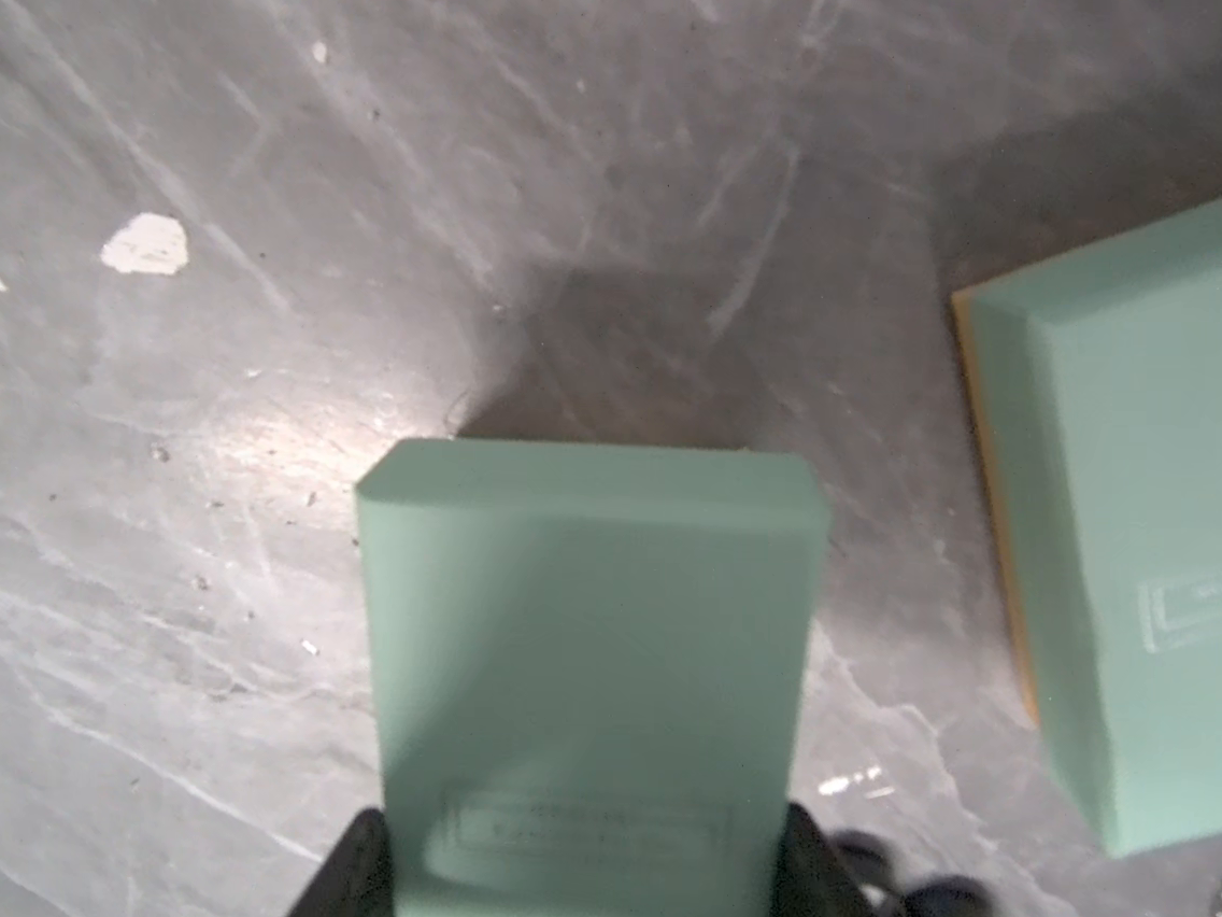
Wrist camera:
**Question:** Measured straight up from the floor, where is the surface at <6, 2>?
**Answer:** 0.0 inches

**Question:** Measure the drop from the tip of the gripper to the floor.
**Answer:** 1.5 inches

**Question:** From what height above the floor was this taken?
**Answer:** 4.3 inches

